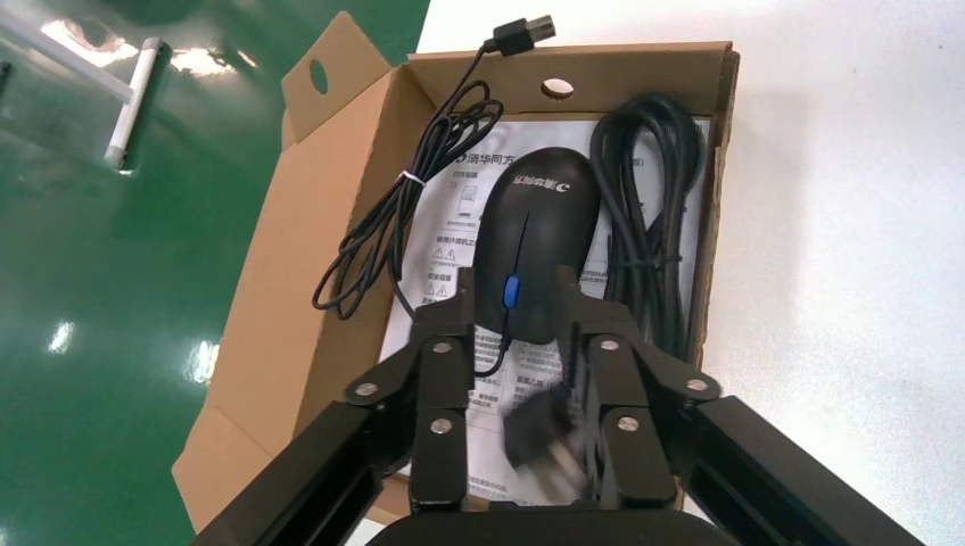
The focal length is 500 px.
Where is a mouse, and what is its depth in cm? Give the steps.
Location: (536, 232)
Edge pixels: (504, 339), (560, 148)
Size in the image = sqrt((560 - 504)**2 + (339 - 148)**2) = 199 px
Actual size ~ 10.8 cm
Depth = focal length * actual size / size in the image = 500 * 10.8 / 199 = 27.1 cm
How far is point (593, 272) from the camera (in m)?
0.272
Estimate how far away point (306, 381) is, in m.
0.283
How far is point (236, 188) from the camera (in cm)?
137.2
